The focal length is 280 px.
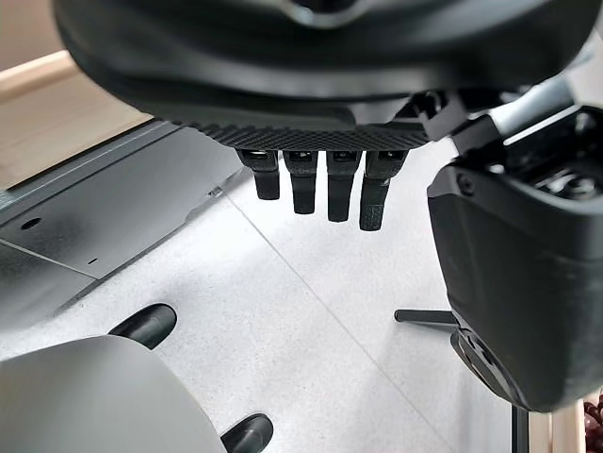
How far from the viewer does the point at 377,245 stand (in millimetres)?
754

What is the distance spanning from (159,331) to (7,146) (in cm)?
40.5

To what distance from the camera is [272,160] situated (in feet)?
0.447

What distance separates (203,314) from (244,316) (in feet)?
0.251

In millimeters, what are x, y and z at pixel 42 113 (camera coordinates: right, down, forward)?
(-139, -62, 144)

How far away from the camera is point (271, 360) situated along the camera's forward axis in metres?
0.573

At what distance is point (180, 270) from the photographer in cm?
55.4

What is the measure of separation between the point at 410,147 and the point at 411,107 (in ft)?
0.107

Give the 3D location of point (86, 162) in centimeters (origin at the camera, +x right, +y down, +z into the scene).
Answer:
(-16.7, -5.3, 20.9)

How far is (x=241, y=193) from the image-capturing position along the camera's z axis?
635 mm

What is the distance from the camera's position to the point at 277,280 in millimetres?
621

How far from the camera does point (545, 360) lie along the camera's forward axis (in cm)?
6.8

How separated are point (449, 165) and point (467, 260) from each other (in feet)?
0.075

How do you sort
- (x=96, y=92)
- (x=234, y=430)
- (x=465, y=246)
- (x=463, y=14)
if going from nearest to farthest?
(x=463, y=14) → (x=465, y=246) → (x=96, y=92) → (x=234, y=430)

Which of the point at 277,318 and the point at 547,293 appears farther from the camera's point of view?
the point at 277,318

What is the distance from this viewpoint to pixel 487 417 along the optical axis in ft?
2.499

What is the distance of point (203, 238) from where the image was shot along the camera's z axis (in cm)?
58.5

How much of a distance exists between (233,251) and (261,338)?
0.612 ft

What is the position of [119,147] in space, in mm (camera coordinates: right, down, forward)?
(-152, -68, 222)

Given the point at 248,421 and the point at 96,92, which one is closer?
the point at 96,92

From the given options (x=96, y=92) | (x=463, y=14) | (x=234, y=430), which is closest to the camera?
(x=463, y=14)

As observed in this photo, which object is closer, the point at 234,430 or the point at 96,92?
the point at 96,92

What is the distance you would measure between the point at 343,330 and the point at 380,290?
145 mm
